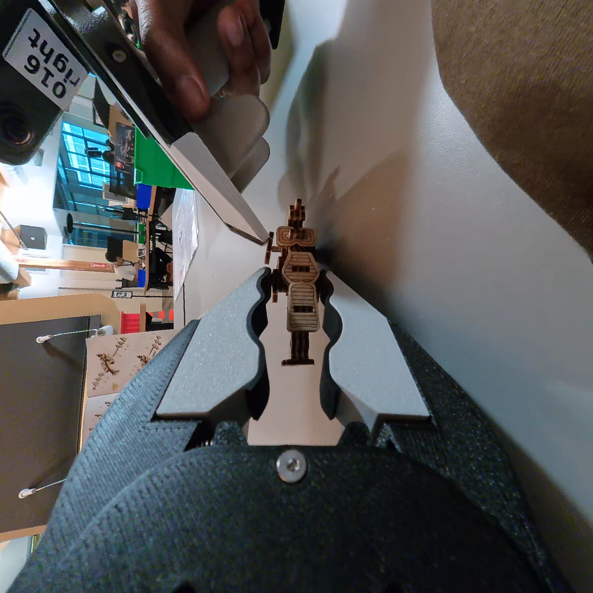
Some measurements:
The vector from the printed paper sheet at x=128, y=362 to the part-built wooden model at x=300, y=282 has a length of 391 mm.
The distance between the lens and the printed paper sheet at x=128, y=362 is 388 mm.
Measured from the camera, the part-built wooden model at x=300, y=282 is 121 mm away.
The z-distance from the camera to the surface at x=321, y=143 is 164 mm.
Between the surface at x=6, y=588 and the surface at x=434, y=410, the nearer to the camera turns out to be the surface at x=434, y=410.
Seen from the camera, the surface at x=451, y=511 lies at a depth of 44 mm.
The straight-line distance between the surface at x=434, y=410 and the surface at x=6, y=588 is 6765 mm.
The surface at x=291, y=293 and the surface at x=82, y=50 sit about 154 mm from each other.
